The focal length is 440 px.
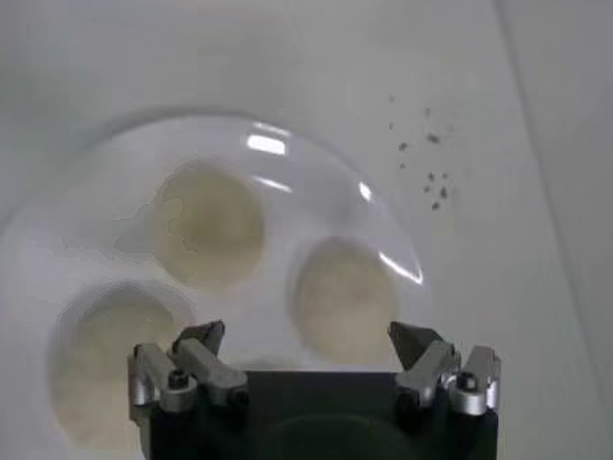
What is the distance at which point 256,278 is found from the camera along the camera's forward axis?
313 mm

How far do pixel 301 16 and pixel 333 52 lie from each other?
39 mm

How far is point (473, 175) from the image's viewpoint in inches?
15.95

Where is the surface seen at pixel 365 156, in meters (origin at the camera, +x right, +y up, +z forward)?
(0.049, 0.061, 0.364)

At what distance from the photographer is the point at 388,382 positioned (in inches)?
6.33

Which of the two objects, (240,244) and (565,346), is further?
(565,346)

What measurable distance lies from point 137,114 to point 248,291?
0.14 m

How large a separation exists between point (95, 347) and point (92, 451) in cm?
6.1

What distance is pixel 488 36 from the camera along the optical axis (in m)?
0.44

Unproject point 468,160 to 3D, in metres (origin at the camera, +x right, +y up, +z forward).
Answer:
(0.148, 0.064, 0.405)

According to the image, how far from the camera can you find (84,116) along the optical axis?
0.28 m

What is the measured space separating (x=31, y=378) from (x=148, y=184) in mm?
135

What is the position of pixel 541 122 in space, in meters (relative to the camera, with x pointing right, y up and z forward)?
(0.236, 0.109, 0.447)

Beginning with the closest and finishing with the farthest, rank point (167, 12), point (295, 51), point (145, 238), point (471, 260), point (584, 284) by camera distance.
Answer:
point (145, 238)
point (167, 12)
point (295, 51)
point (471, 260)
point (584, 284)

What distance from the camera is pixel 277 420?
14.1 cm

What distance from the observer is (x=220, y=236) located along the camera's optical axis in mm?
306

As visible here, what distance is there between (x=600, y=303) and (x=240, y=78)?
1.332 feet

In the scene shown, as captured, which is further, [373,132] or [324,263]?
[373,132]

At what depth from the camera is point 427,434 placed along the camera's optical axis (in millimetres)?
139

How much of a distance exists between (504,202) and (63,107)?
1.231ft

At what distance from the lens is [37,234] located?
0.831 ft

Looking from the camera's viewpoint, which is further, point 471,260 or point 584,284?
point 584,284

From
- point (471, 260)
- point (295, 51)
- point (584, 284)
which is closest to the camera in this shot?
point (295, 51)
